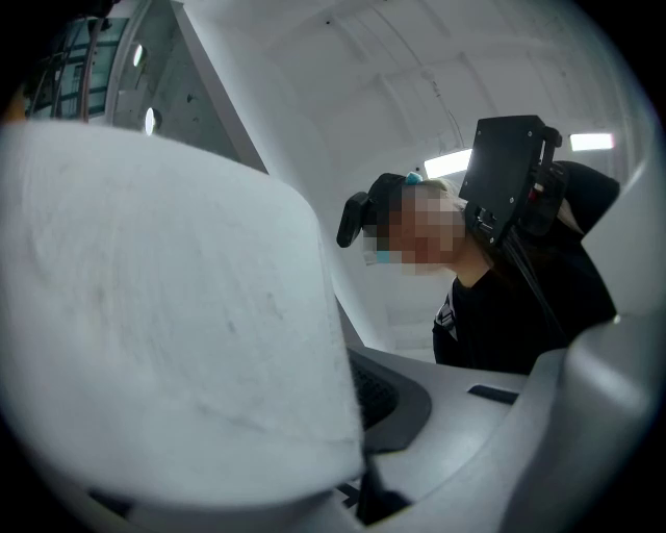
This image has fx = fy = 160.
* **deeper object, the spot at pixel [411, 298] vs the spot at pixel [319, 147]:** the spot at pixel [411, 298]
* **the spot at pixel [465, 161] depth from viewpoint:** 104 cm
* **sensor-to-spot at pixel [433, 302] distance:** 255 cm
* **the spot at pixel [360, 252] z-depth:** 260 cm
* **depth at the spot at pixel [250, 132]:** 102 cm
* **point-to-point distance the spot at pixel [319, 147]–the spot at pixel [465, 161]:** 195 cm
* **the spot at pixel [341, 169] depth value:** 219 cm
